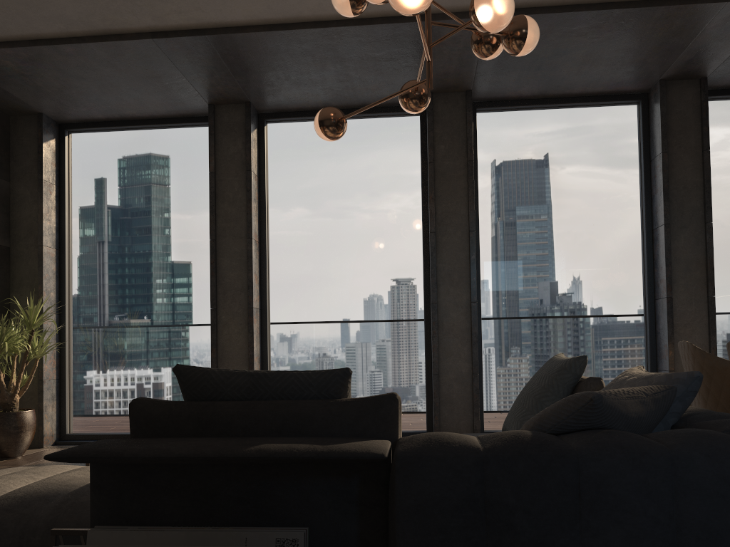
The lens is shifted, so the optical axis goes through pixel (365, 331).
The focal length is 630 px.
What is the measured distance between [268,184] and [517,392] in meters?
2.92

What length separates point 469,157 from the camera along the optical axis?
17.4 feet

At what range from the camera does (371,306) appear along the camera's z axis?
5.65m

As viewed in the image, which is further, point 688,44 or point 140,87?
point 140,87

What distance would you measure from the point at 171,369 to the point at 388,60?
3269mm

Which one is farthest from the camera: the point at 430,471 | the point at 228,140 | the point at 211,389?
the point at 228,140

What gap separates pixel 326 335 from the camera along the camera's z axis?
18.6 ft

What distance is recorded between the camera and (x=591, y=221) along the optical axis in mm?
5503

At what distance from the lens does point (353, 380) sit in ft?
18.5

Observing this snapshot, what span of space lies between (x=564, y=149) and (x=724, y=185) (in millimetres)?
1388

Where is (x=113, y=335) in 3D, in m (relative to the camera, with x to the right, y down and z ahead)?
(-2.34, 0.04, 5.86)

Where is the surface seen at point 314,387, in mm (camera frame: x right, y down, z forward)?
(-144, 158, 1782)

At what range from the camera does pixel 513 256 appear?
5552 mm

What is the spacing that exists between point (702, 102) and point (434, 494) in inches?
199

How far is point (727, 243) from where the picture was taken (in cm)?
539

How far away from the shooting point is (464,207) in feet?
17.5

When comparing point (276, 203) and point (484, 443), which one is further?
point (276, 203)

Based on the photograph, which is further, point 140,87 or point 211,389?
point 140,87

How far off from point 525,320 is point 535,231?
2.57ft

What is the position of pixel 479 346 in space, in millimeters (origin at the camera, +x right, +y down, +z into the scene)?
(1002, 134, 5513)

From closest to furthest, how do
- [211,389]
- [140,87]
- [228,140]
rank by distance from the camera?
[211,389], [140,87], [228,140]

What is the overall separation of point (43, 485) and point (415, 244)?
4057 millimetres

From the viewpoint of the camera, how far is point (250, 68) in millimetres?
4848
